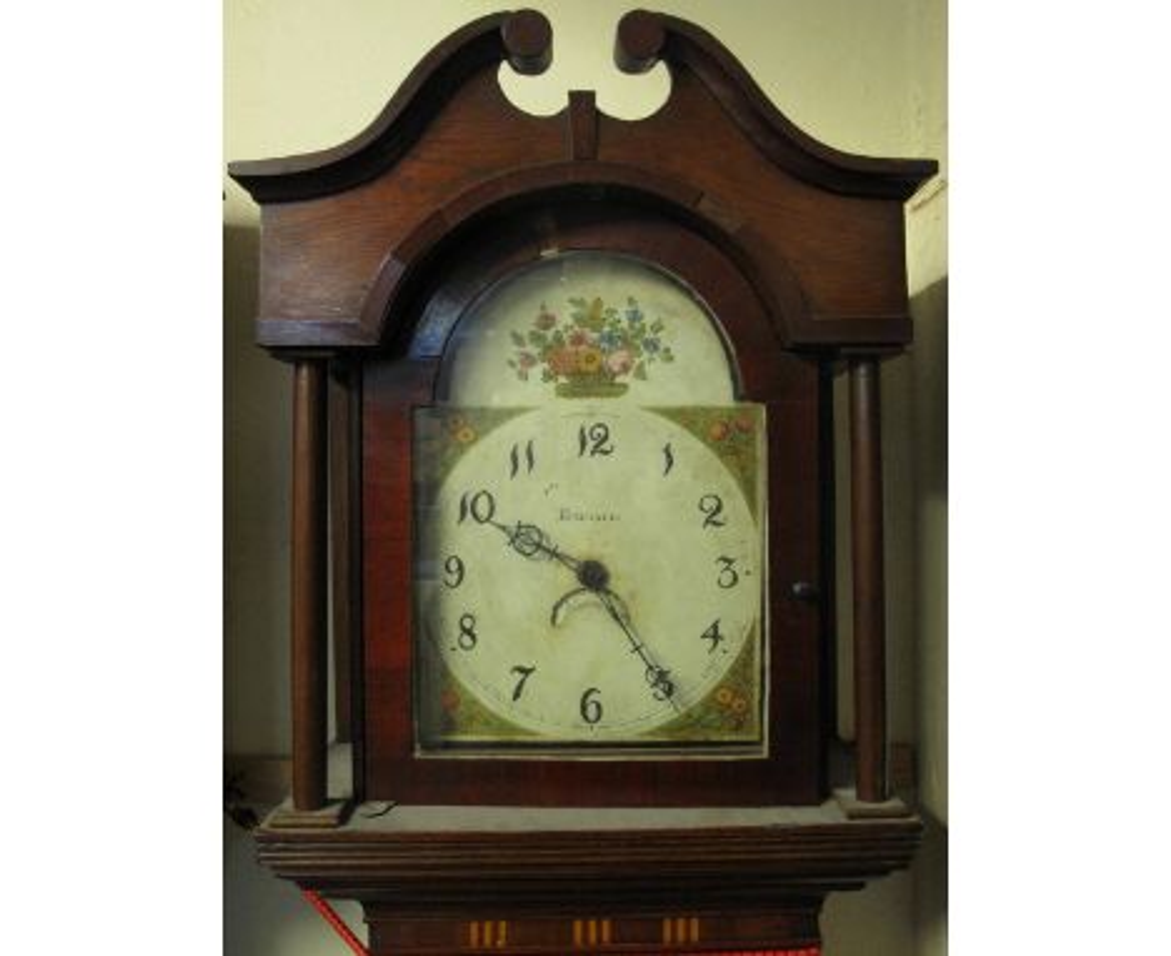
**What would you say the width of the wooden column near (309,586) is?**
Probably around 2.5 cm.

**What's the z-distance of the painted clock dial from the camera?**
I'd estimate 108.4 cm.

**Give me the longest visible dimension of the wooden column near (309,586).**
It comes to about 37.3 cm.

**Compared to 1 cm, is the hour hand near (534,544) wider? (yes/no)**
yes

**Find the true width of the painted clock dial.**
29.8 cm or so.

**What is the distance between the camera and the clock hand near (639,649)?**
About 108.6 cm.

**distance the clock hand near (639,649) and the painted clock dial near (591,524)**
Estimated: 11.6 cm.

